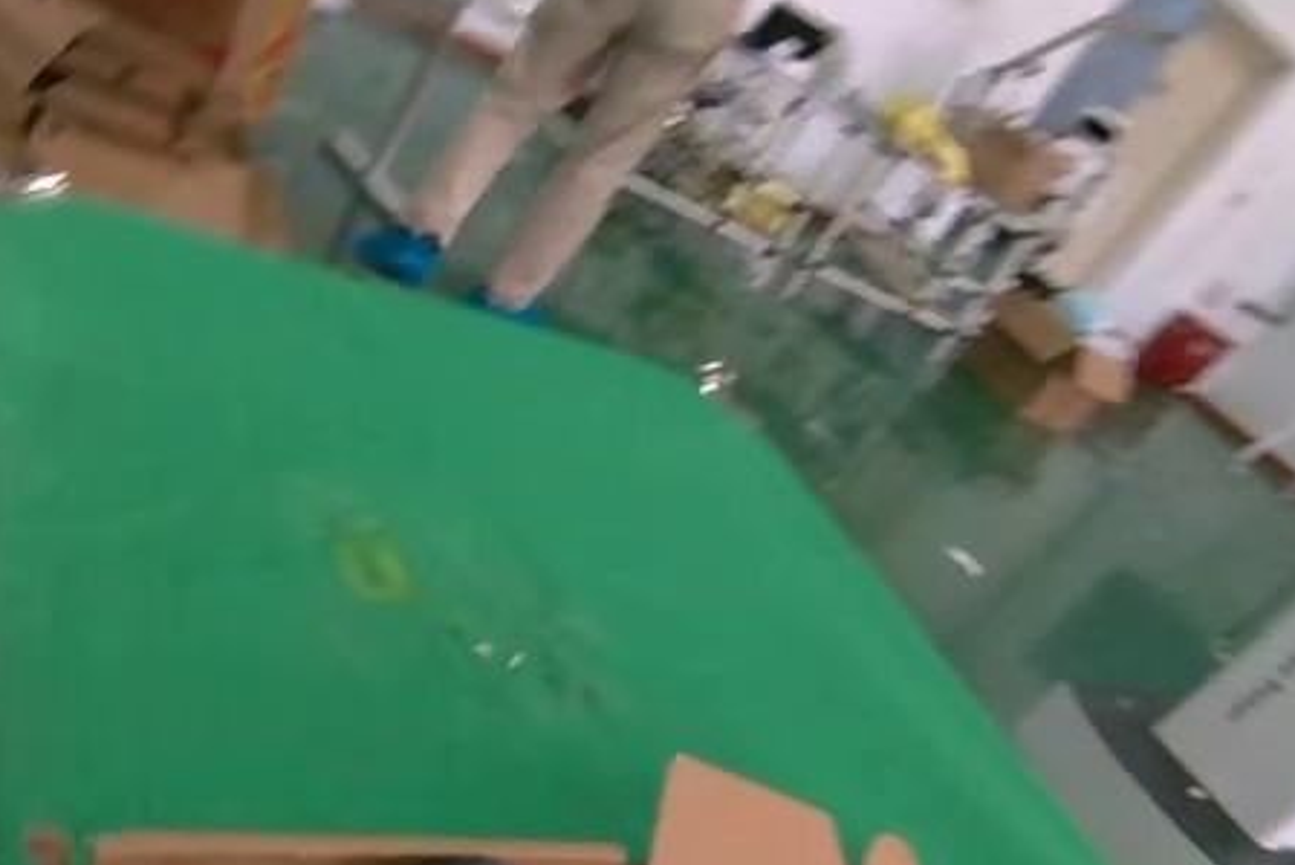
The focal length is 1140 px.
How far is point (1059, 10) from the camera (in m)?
5.05
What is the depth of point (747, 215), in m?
4.57
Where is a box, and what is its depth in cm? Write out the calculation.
Position in the image: (1027, 360)
Edges: (992, 324), (1097, 406)
Size in the image = √((1097 - 992)² + (406 - 324)²) = 133 px
True size ≈ 58.7 cm
Distance = focal length · true size / size in the image = 1140 · 58.7 / 133 = 503.1 cm
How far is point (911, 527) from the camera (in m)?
3.28
